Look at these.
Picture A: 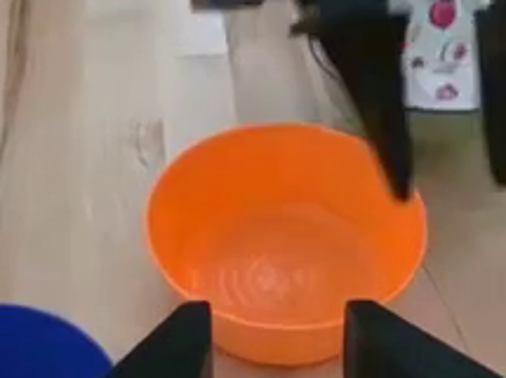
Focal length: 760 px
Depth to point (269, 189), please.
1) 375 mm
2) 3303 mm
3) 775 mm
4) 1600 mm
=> 1
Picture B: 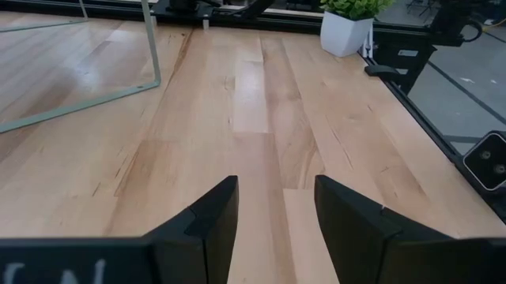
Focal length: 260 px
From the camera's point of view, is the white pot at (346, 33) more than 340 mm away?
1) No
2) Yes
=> 2
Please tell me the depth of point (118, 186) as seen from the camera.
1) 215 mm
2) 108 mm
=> 1
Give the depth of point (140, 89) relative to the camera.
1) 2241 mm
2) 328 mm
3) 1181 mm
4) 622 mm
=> 2
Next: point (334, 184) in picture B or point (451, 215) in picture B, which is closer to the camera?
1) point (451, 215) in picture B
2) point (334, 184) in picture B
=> 2
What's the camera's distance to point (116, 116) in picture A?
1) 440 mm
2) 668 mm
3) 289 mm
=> 1
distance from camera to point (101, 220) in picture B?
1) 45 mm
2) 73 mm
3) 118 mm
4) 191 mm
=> 4
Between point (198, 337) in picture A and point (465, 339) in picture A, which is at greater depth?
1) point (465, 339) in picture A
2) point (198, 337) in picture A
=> 1
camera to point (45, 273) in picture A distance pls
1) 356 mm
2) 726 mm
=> 1
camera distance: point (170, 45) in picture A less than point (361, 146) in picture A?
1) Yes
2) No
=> 2
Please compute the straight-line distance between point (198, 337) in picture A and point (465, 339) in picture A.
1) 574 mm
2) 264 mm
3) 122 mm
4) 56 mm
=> 2
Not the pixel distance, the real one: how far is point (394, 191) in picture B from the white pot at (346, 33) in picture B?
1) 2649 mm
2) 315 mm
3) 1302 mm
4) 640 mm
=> 2
